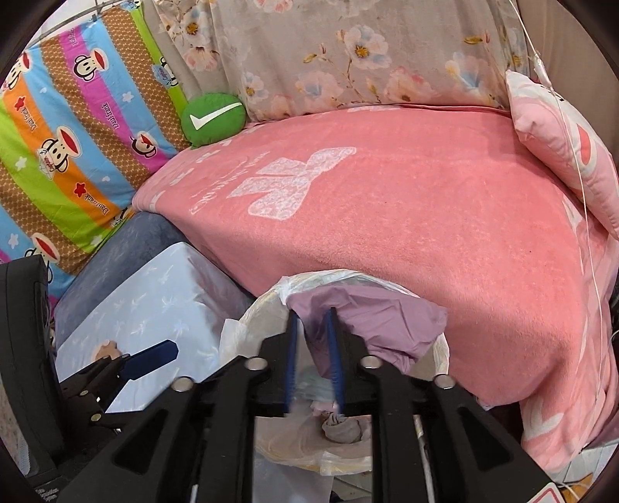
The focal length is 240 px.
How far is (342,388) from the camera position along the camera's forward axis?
0.236 ft

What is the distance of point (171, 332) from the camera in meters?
0.340

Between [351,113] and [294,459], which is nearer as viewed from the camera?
[294,459]

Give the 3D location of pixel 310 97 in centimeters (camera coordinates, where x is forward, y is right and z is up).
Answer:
(82.1, -0.3, 66.6)

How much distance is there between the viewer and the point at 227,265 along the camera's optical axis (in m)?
0.573

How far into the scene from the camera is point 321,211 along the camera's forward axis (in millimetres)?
373

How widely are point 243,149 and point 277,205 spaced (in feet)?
1.621

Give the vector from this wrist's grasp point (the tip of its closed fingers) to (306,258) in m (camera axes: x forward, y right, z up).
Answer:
(0.211, -0.007, 0.039)

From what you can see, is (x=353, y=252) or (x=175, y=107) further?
(x=175, y=107)

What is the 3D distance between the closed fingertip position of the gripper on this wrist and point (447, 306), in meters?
0.182

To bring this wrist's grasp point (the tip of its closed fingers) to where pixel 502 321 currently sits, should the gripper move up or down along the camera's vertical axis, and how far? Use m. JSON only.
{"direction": "down", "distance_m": 0.029}

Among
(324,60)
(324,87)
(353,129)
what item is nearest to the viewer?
(353,129)

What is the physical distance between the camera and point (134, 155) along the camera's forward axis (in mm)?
828

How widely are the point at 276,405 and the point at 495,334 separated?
10.40 inches

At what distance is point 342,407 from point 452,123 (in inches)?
26.78

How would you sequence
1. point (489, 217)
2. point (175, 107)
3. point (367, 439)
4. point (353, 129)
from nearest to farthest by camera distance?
point (489, 217) → point (367, 439) → point (353, 129) → point (175, 107)

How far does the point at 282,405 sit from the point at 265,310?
0.256 meters

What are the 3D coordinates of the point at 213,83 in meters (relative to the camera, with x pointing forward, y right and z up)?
(0.927, -0.512, 0.929)

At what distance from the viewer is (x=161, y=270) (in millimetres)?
477

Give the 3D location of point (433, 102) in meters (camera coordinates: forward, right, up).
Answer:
(0.586, 0.403, 0.518)

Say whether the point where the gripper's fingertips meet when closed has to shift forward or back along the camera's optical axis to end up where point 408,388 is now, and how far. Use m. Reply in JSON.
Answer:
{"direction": "back", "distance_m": 0.063}

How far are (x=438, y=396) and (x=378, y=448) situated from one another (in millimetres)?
28

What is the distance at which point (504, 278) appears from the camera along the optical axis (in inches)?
8.04

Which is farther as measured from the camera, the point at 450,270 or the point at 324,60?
the point at 324,60

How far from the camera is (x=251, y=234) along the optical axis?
40.0 centimetres

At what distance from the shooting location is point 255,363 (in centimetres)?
7.9

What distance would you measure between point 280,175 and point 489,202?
41.6cm
